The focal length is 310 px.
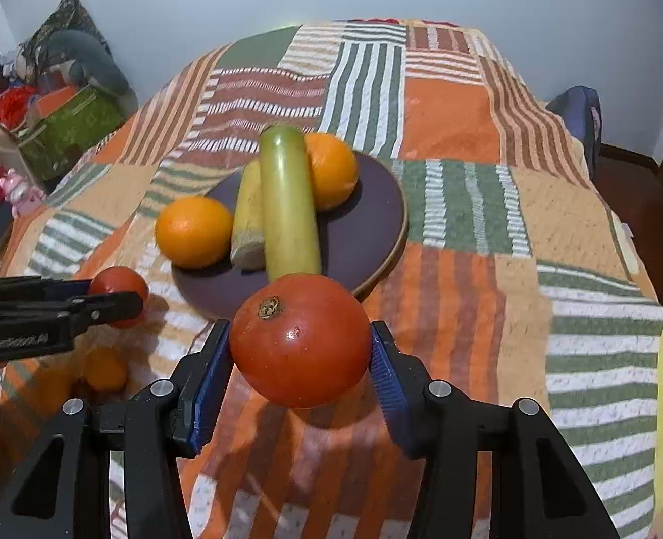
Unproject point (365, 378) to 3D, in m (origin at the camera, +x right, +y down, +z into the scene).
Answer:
(0.019, 0.059, 0.163)

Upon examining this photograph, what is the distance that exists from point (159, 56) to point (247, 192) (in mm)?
1381

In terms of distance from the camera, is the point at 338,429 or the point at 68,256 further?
the point at 68,256

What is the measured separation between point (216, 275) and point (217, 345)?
0.140 metres

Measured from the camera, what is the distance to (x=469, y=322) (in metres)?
0.168

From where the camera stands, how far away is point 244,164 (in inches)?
13.31

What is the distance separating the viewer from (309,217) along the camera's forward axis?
18.9 cm

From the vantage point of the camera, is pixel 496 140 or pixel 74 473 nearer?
pixel 74 473

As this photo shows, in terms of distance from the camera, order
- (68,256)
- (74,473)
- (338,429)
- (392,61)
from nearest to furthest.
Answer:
(74,473) → (338,429) → (68,256) → (392,61)

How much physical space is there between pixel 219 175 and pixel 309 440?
0.970 feet

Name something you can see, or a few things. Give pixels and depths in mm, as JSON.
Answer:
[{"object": "dark round plate", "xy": [368, 216], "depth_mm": 231}, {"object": "green box", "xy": [70, 131], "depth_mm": 911}]

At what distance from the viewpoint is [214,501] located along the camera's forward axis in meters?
0.119

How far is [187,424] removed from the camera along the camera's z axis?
2.51 inches

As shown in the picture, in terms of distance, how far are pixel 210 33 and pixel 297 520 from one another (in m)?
1.453

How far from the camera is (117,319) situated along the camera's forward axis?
15.5 cm

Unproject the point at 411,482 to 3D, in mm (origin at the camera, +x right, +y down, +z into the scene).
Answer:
(40, 101, 120)

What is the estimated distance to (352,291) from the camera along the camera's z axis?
18.4 centimetres

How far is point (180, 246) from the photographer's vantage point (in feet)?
0.673
